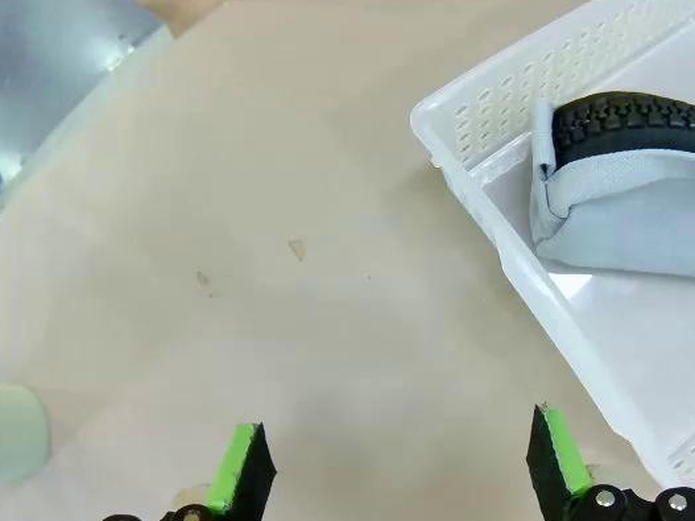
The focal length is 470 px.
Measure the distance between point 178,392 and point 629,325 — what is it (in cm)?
26.1

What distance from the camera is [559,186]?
0.189 meters

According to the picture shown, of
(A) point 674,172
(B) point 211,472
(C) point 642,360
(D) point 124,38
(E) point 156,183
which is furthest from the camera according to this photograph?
(D) point 124,38

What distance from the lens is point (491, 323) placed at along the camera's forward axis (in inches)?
9.51

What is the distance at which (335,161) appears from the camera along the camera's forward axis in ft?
0.902

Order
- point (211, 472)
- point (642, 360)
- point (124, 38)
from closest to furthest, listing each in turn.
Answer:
point (642, 360), point (211, 472), point (124, 38)

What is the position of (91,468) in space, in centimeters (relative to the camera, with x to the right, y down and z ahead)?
(-17.8, 13.8, 27.2)

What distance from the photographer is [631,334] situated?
220mm

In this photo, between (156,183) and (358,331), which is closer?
(358,331)

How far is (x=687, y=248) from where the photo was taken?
194 mm

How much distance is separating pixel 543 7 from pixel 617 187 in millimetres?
165

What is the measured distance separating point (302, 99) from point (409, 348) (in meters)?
0.165

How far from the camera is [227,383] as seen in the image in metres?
0.263

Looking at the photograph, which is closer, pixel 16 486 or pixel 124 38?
pixel 16 486

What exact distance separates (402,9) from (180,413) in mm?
293

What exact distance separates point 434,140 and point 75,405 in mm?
284

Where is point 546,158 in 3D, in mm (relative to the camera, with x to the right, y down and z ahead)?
(87, -46, 196)

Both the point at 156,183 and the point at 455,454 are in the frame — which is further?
the point at 156,183

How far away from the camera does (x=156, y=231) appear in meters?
0.292

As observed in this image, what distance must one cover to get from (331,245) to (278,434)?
110 mm

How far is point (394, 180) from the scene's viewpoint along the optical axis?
0.266 m

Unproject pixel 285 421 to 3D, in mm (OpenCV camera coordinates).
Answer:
(-35, 89, 253)

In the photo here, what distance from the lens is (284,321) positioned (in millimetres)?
263
